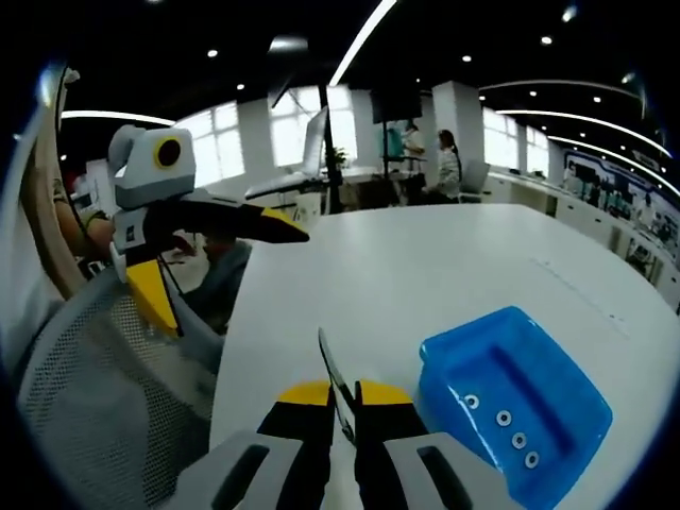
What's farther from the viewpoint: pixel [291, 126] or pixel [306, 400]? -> That would be pixel [291, 126].
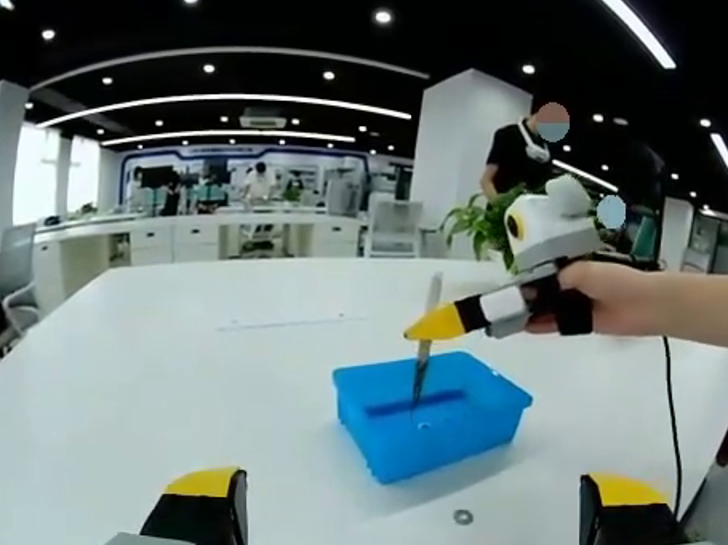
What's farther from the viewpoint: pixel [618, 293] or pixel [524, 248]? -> That would be pixel [524, 248].
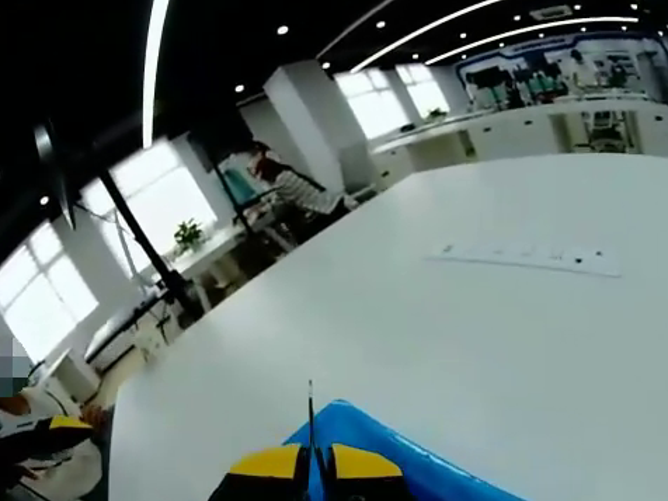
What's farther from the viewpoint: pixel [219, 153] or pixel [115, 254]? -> That would be pixel [115, 254].
